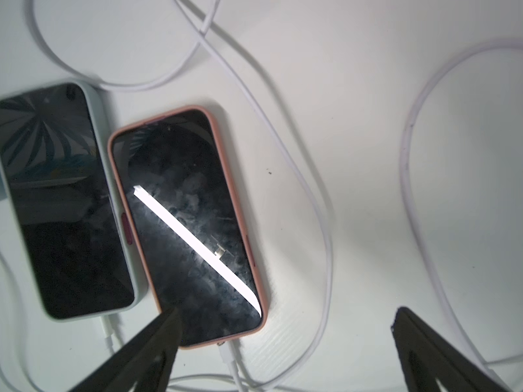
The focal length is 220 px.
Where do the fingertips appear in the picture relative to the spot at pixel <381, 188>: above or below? below
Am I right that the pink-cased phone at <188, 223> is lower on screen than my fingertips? no
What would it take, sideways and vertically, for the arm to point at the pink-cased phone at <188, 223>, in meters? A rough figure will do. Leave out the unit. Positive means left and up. (0.07, 0.00)
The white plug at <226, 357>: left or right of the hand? left
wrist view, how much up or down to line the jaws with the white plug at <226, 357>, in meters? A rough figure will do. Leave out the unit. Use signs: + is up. -0.08
